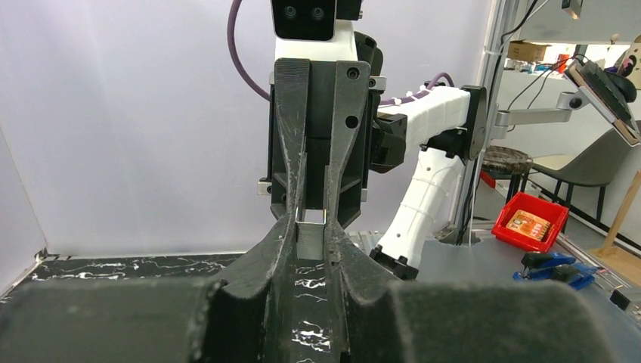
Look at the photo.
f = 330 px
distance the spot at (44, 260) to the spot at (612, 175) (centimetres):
270
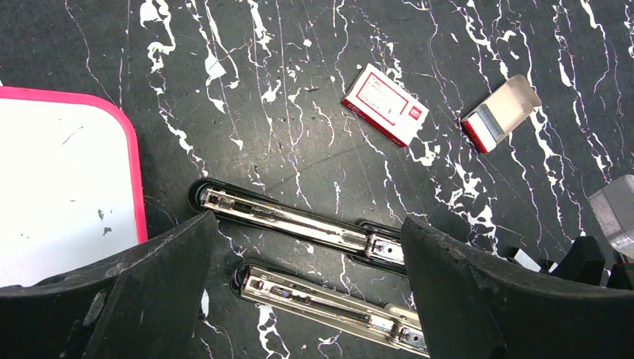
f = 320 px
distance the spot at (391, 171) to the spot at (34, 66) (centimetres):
29
